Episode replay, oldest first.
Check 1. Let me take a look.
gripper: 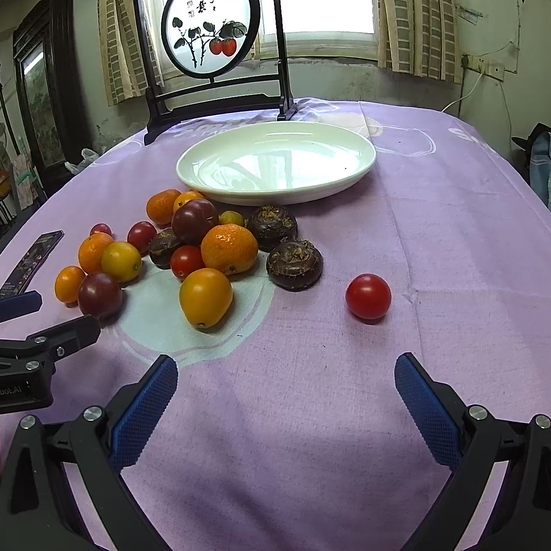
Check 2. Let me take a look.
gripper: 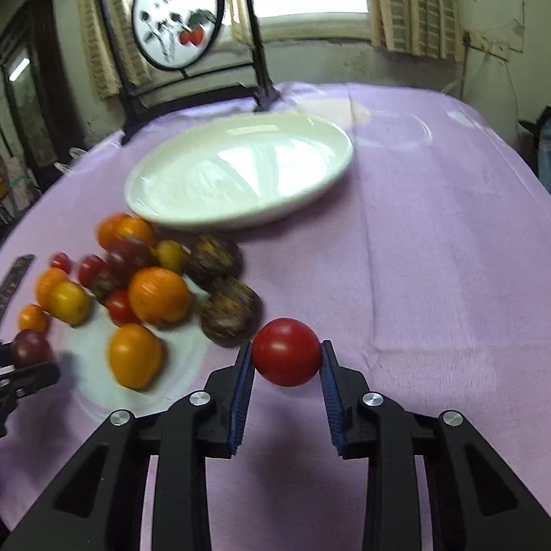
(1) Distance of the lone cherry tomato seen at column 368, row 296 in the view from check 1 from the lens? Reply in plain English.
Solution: Roughly 0.16 m.
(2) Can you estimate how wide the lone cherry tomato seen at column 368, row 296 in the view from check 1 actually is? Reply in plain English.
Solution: My estimate is 0.03 m.
